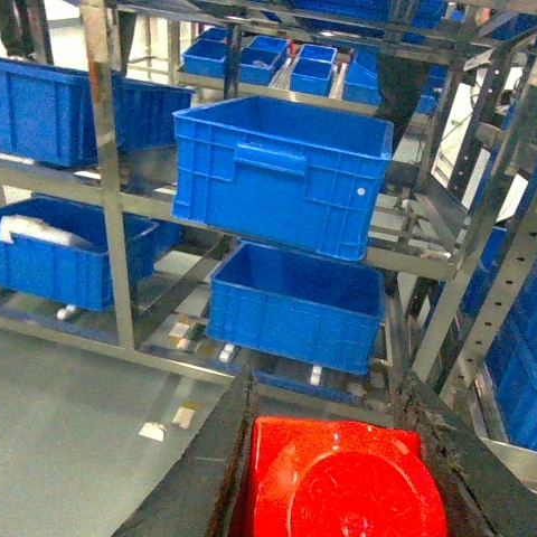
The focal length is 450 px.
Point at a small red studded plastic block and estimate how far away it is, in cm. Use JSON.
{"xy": [326, 478], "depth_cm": 6.8}
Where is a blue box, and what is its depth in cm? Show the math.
Position in the image: (305, 308)
Opposite edges: (211, 285), (378, 324)
Size in the image = sqrt((378 - 211)^2 + (324 - 285)^2) = 171 px
Actual size: about 40.4 cm
Depth = focal length * actual size / size in the image = 450 * 40.4 / 171 = 106.3 cm
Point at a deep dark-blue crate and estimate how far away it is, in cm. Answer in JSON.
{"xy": [67, 274], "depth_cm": 114.7}
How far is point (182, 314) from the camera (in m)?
1.33
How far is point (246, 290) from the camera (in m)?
1.06
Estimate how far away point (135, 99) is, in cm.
107.2
